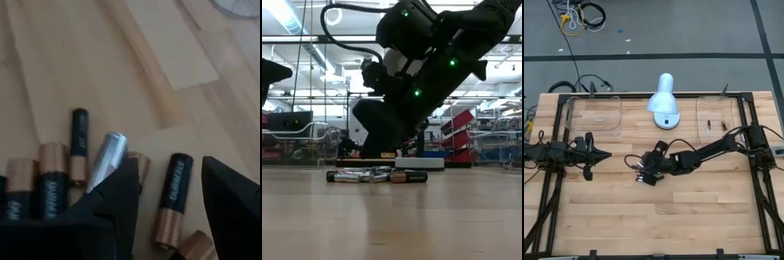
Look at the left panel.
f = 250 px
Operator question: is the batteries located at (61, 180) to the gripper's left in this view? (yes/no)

yes

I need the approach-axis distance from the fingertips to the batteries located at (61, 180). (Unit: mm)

6 millimeters

